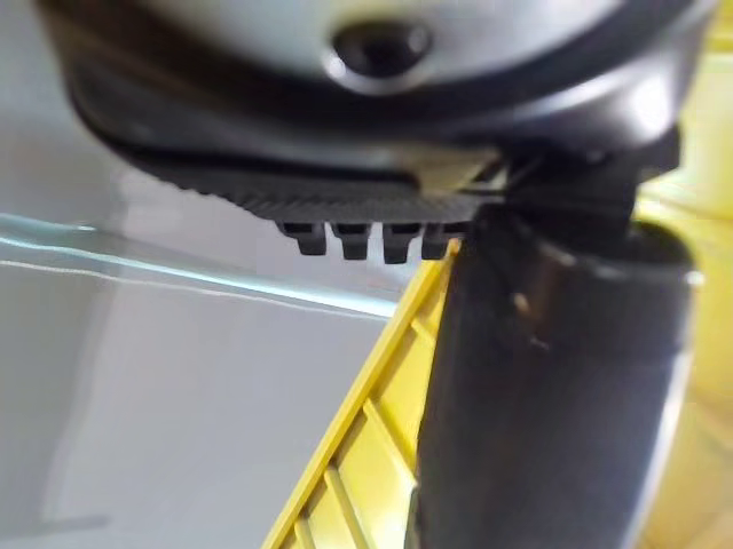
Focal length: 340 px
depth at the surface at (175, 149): 5.3 centimetres
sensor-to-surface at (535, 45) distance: 4.1 centimetres
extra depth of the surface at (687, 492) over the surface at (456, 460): 7.3 centimetres
